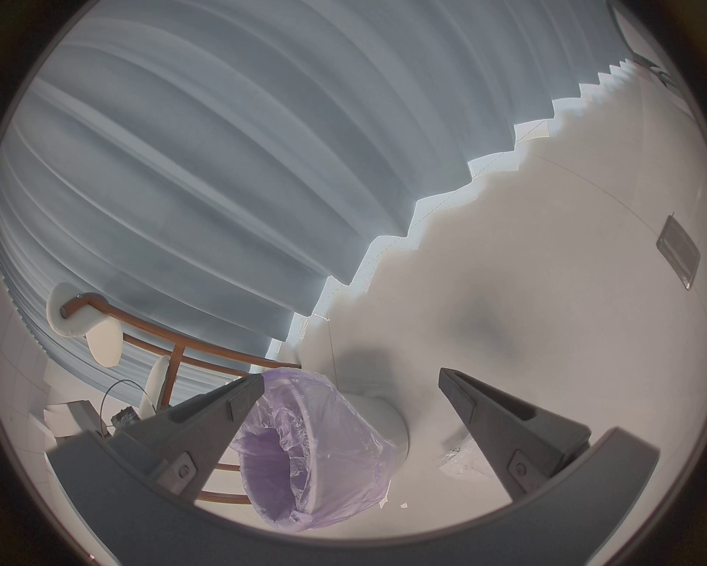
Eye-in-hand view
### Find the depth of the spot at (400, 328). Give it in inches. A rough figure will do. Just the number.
17

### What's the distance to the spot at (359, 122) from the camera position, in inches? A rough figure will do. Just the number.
14

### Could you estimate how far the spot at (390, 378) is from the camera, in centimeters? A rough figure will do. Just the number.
38

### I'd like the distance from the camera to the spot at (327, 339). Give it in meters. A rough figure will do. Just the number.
0.58

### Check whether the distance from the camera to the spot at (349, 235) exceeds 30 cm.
Yes.

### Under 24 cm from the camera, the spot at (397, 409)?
No.

